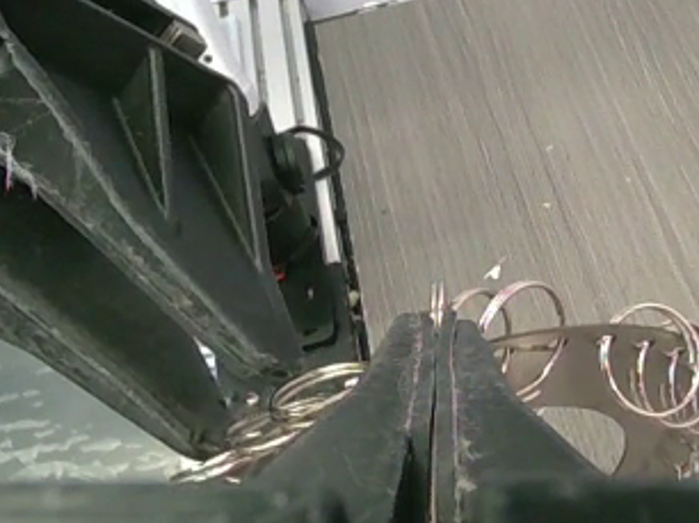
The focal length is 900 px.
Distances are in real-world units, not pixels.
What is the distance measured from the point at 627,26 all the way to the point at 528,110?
126 mm

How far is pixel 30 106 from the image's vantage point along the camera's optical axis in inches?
6.58

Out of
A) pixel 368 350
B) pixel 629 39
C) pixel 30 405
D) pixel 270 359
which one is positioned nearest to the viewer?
pixel 270 359

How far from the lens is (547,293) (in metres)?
0.610

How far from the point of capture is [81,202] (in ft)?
0.557

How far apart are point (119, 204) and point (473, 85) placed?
618mm

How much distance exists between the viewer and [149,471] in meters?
0.623

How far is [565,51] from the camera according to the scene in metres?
0.750

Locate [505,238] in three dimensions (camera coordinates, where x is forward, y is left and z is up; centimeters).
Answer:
(65.9, -11.7, 1.7)

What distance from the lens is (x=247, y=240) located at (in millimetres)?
196

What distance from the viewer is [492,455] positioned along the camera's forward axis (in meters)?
0.087

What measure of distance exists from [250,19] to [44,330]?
725mm

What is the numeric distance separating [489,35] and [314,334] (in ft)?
1.063

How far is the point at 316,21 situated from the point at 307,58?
0.072 metres

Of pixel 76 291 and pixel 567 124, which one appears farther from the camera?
pixel 567 124

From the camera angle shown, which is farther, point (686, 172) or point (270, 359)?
point (686, 172)

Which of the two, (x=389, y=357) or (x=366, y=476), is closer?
(x=366, y=476)

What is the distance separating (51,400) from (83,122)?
53.6 centimetres

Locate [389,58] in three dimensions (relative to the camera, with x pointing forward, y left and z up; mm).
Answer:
(797, -37, 182)

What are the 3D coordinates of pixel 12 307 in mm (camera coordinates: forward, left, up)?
(175, 62, -8)

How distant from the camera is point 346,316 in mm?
650

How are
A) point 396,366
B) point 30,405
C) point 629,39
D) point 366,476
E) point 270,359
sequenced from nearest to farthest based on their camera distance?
point 366,476, point 396,366, point 270,359, point 30,405, point 629,39

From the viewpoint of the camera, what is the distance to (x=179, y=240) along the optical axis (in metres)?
0.176
